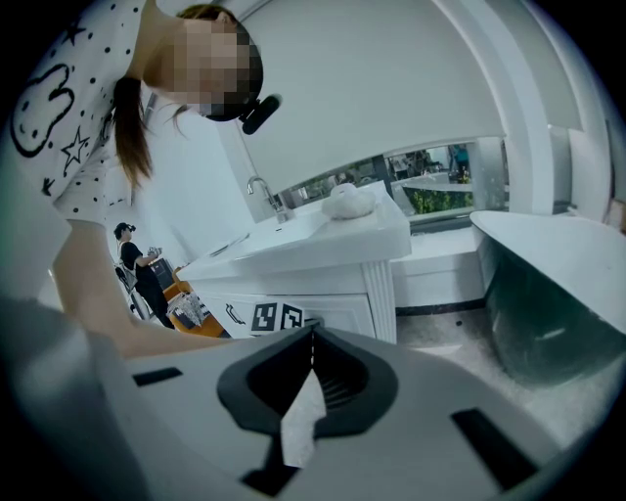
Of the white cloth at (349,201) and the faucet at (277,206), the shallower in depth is the white cloth.
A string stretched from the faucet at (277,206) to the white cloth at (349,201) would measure 18.3 in.
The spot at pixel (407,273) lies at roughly 27.4 in from the camera.
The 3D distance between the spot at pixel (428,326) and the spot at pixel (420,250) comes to 19.1 in.
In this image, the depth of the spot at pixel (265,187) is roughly 26.2 in.
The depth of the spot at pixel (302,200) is 56.1 in.
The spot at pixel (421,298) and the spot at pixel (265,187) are 41.3 in apart.
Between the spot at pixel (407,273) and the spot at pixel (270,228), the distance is 30.5 in.
